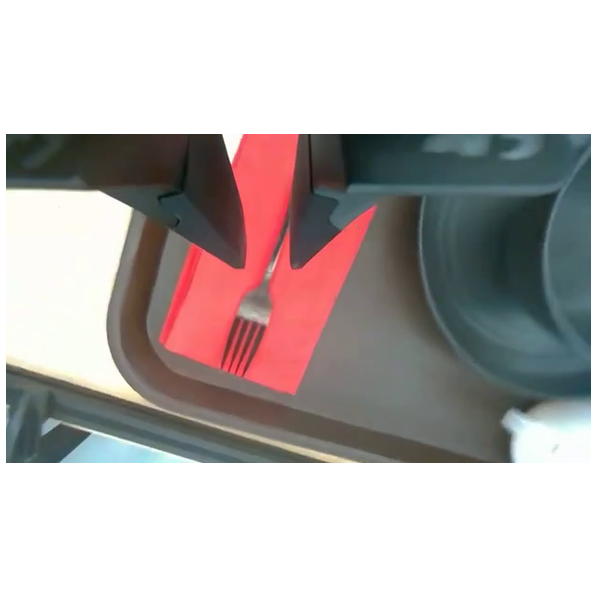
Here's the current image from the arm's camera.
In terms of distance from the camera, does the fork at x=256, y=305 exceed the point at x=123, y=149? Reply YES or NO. YES
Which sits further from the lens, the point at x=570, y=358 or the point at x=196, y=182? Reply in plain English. Between the point at x=196, y=182 and the point at x=570, y=358, the greater distance from the camera belongs to the point at x=570, y=358.
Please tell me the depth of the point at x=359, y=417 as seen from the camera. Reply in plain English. The z-distance from the camera to the point at x=359, y=417 is 0.263m.
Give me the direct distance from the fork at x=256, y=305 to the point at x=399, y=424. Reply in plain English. The vector from the fork at x=256, y=305 to the point at x=399, y=424 has a length of 0.165m.
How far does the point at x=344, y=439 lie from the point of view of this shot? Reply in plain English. The z-distance from the camera to the point at x=344, y=439 is 0.252m.
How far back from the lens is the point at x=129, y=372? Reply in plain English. From where the picture was taken, the point at x=129, y=372 is about 0.237m away.
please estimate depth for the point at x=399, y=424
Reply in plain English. The point at x=399, y=424 appears at a camera distance of 0.265m.
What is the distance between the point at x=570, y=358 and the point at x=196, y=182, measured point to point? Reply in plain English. As the crow flies, the point at x=570, y=358 to the point at x=196, y=182 is 0.297m.
